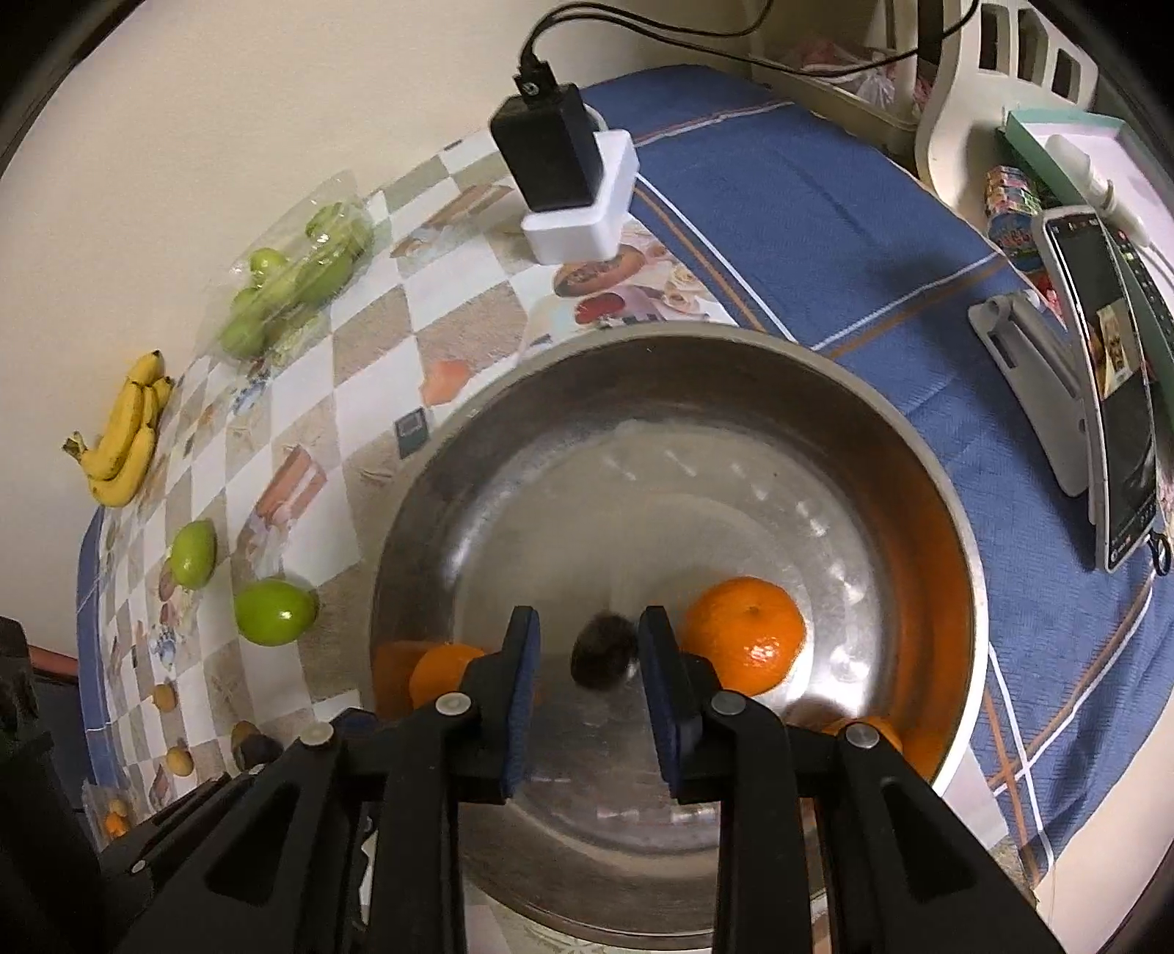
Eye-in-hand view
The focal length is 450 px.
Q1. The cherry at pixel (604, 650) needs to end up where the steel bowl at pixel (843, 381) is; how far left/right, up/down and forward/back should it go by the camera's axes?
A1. right by 0.085 m, up by 0.100 m and back by 0.030 m

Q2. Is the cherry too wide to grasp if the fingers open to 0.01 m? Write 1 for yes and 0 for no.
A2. 1

